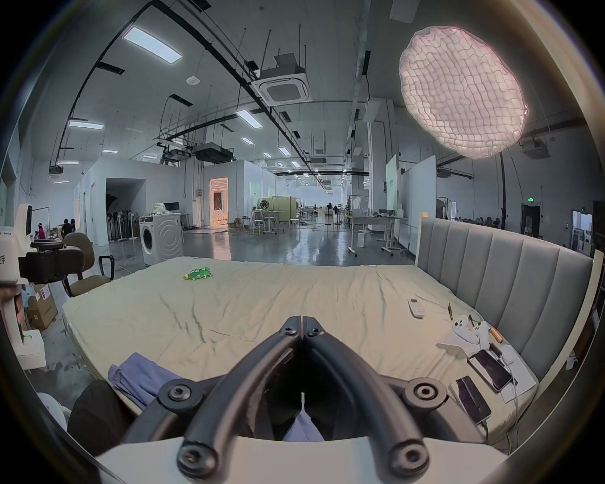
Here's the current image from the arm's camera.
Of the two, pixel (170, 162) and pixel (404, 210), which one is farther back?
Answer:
pixel (170, 162)
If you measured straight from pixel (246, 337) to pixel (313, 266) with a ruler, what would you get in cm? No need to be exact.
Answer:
~76 cm
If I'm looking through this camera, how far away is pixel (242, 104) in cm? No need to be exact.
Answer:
~495 cm
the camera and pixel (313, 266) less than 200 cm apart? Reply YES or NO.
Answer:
YES
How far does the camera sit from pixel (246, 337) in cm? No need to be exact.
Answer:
~50 cm
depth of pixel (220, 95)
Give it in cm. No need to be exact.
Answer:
~453 cm
